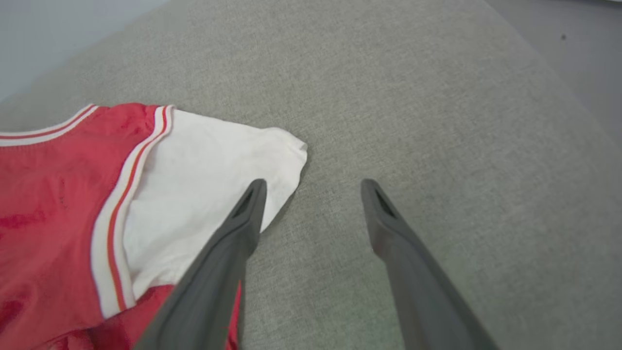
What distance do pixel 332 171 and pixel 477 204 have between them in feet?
0.292

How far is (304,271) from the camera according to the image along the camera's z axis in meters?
0.142

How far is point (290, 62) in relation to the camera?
19.5 centimetres

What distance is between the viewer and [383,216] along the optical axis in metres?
0.082

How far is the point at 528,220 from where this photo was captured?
130 mm

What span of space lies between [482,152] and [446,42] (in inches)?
3.67

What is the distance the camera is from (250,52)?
20.7cm

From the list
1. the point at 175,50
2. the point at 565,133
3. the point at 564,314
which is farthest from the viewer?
the point at 175,50

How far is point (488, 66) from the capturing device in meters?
0.166

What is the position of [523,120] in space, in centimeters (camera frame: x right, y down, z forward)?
(13.9, -3.4, 14.9)

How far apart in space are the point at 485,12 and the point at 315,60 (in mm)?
143

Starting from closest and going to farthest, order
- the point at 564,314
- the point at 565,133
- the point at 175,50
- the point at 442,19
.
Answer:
the point at 564,314 < the point at 565,133 < the point at 442,19 < the point at 175,50

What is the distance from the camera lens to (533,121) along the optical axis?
0.148 meters

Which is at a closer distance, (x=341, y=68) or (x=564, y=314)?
(x=564, y=314)

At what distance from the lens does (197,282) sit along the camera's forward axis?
0.063 meters

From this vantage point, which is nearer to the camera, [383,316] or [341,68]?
[383,316]

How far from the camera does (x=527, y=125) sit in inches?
5.80

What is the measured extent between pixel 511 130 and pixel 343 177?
0.369 ft

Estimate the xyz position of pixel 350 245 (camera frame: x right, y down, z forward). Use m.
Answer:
(0.024, 0.044, 0.142)

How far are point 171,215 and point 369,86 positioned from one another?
166mm

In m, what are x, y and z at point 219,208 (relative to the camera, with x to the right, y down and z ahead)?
(-0.060, 0.024, 0.157)

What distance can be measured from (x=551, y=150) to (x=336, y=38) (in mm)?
170
